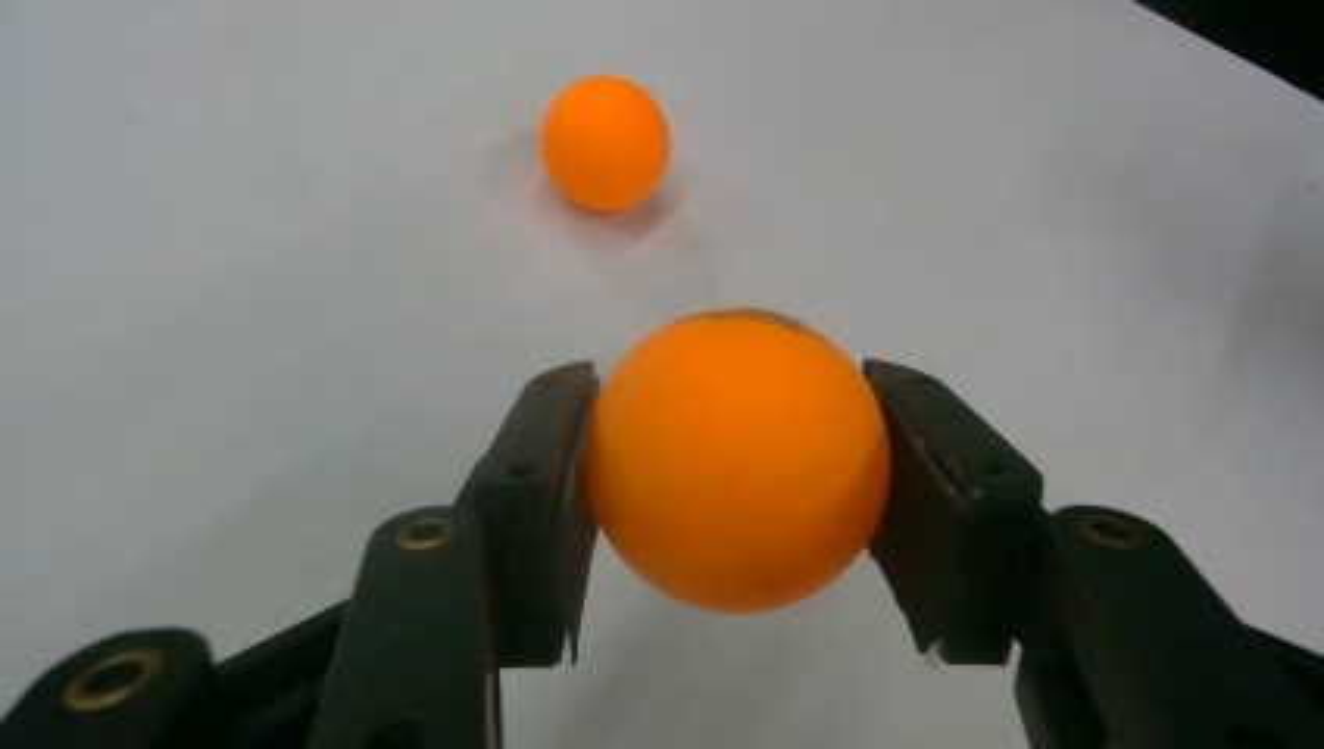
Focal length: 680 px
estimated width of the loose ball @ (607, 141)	38 millimetres.
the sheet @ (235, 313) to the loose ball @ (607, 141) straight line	111 millimetres.
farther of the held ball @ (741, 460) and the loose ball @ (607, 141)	The loose ball.
